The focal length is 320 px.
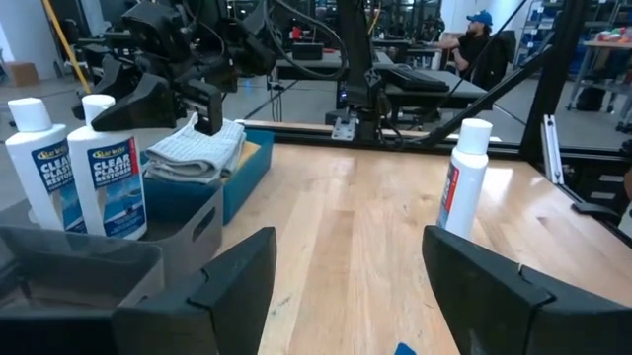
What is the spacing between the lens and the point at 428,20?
326.3 centimetres

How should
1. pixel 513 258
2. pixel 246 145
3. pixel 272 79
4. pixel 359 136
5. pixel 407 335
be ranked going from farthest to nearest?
pixel 272 79, pixel 359 136, pixel 246 145, pixel 513 258, pixel 407 335

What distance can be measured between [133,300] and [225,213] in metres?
0.207

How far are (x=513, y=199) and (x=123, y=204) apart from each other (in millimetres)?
590

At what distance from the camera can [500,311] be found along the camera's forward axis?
0.222ft

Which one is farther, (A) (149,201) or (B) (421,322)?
(A) (149,201)

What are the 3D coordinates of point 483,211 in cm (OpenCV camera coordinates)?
(26.6, 5.0, 51.4)

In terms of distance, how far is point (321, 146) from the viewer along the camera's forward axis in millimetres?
772

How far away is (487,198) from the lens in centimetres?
55.4

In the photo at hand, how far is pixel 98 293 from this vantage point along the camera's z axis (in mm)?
318

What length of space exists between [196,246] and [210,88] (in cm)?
17.0

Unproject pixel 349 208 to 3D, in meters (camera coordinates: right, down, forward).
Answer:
(0.048, 0.044, 0.505)

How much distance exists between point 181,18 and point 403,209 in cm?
40.0

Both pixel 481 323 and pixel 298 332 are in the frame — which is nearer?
pixel 481 323

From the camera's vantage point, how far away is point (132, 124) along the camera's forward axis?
1.059 feet

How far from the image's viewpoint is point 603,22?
12.107 ft

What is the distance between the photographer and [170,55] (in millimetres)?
344

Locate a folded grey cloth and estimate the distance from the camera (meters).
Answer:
[198,148], 0.492 meters
